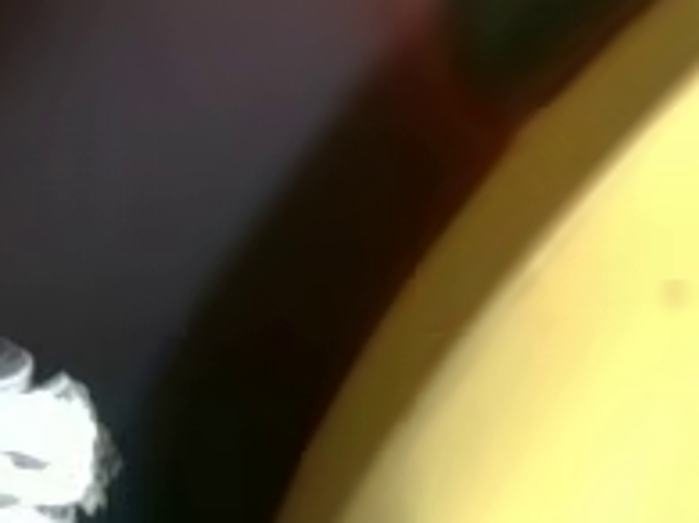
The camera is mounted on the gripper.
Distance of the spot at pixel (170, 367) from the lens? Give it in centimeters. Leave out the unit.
8

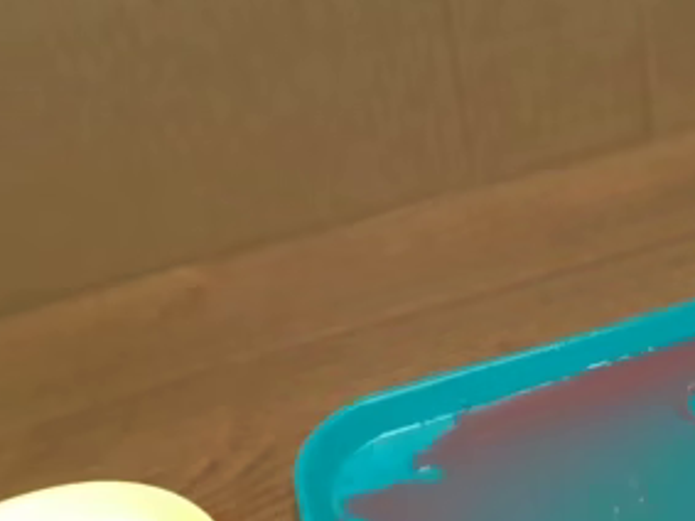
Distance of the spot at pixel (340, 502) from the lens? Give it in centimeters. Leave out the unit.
34

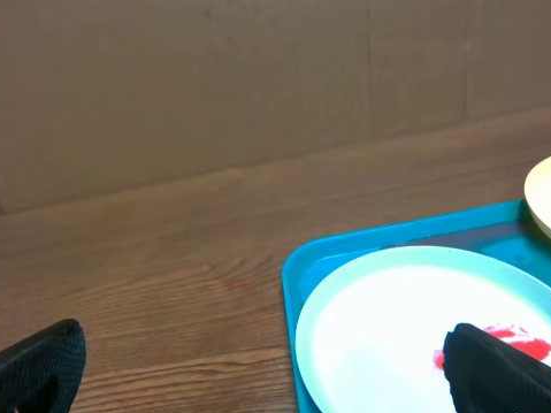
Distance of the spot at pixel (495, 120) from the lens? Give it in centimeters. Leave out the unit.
58

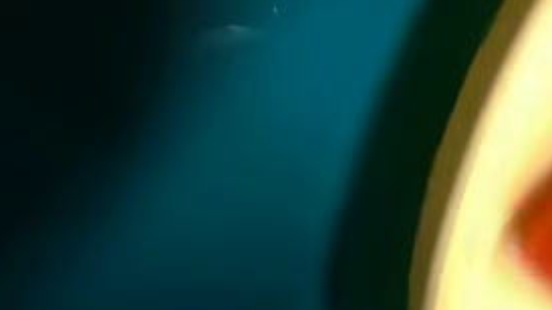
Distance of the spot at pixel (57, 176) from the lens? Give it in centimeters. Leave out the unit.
8

